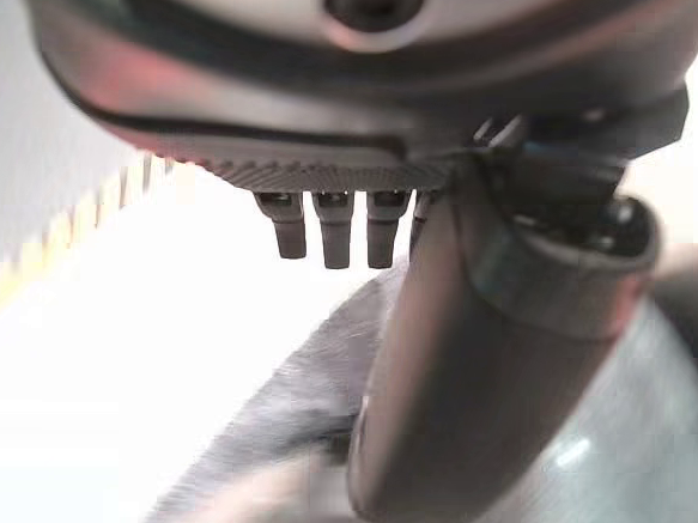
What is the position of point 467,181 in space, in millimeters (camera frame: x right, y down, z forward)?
(20, -13, 60)

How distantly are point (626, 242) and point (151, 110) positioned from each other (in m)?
0.076

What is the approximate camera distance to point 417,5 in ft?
0.144

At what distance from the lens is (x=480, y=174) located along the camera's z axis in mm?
59

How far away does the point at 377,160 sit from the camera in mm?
65

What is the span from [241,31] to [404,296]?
0.164 ft

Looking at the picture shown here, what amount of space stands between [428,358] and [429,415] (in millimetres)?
11

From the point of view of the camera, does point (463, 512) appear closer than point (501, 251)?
No

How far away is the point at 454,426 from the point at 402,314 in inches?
0.87

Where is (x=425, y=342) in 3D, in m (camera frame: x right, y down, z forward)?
(0.013, 0.014, 0.060)

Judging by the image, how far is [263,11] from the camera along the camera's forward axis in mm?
45

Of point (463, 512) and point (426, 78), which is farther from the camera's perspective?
point (463, 512)

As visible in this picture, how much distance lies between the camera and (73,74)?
54 mm

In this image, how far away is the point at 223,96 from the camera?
0.177 ft

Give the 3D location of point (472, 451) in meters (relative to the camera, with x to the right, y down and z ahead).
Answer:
(0.022, 0.034, 0.062)

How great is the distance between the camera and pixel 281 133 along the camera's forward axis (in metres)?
0.059

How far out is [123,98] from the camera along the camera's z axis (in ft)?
0.182

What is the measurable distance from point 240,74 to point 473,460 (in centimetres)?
7.2

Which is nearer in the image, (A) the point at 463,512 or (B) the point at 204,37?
(B) the point at 204,37

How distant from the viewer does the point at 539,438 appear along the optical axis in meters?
0.059

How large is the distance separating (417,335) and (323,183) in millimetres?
42
